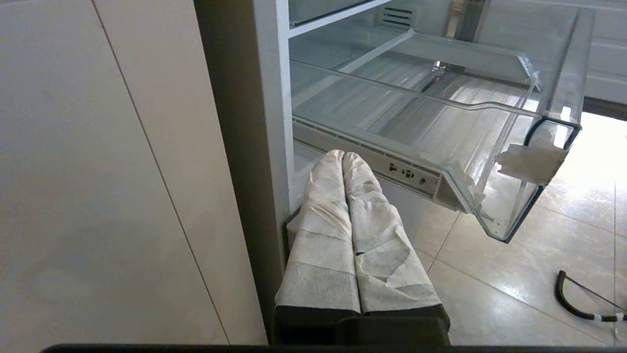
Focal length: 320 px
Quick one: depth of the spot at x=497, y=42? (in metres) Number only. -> 0.628
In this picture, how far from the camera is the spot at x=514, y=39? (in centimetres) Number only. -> 60.6
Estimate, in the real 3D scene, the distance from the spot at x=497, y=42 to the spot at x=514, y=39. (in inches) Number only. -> 1.2
